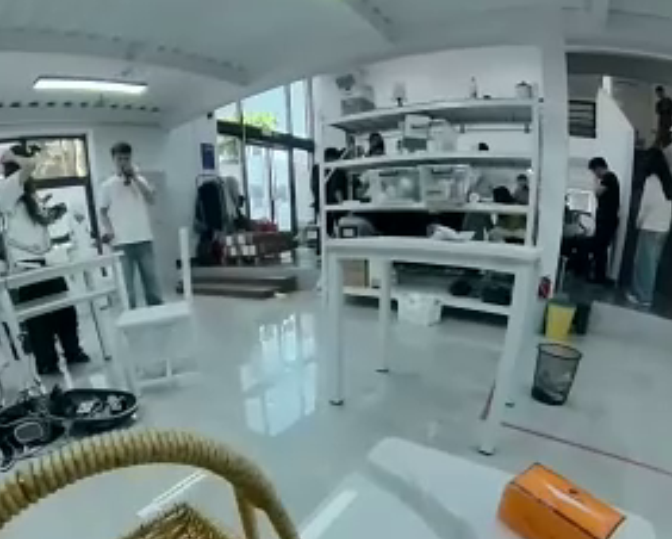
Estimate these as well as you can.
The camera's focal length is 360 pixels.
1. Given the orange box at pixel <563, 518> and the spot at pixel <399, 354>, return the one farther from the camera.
the spot at pixel <399, 354>
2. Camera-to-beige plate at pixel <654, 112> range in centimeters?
I can't see the beige plate here.
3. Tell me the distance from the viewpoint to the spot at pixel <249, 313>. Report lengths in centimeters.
350 cm
